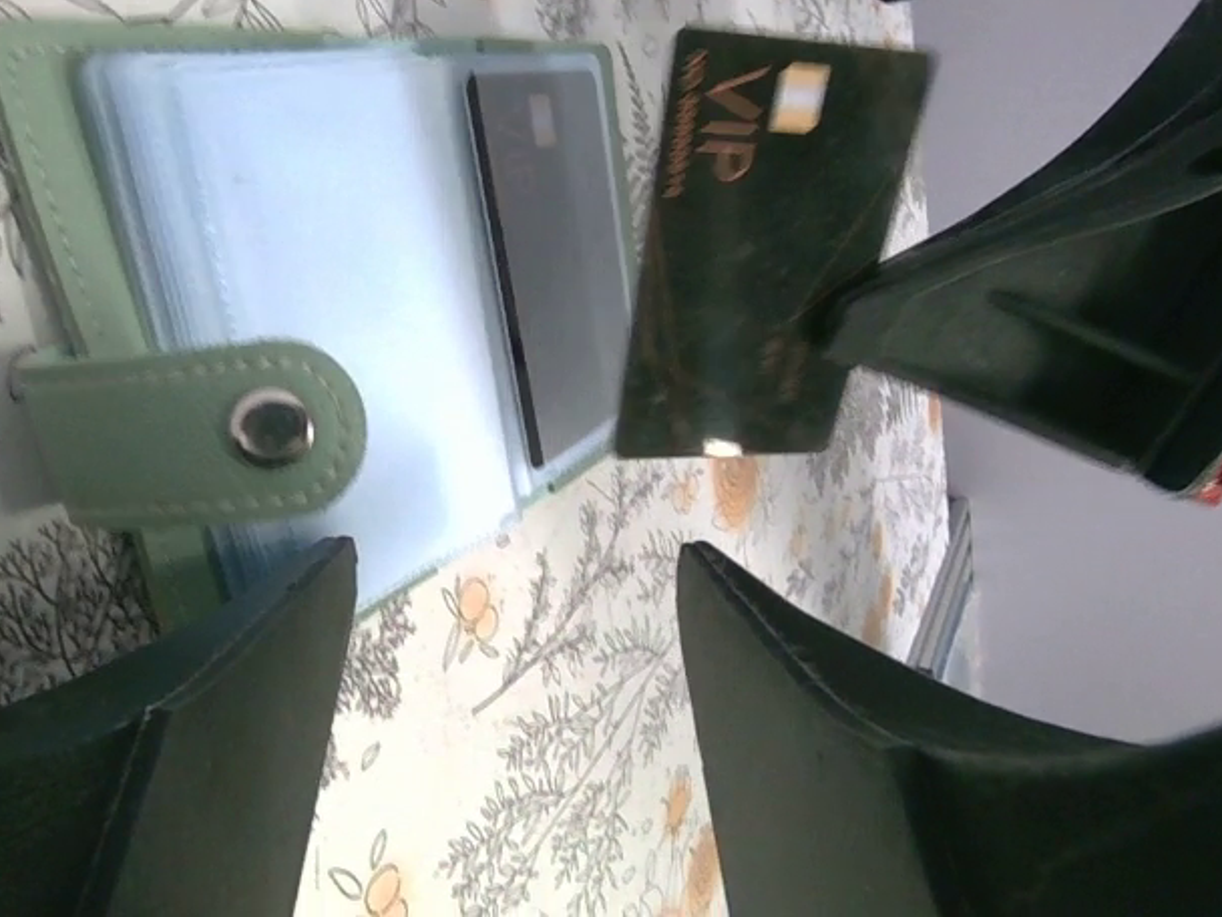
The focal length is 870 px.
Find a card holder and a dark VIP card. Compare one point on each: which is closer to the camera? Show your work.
Card holder: pixel (75, 214), depth ≈ 12.0 cm
Dark VIP card: pixel (768, 244), depth ≈ 17.1 cm
Depths: 12.0 < 17.1
Answer: card holder
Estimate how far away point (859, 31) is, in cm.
44.4
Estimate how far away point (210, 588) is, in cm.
13.5
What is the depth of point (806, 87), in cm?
15.7
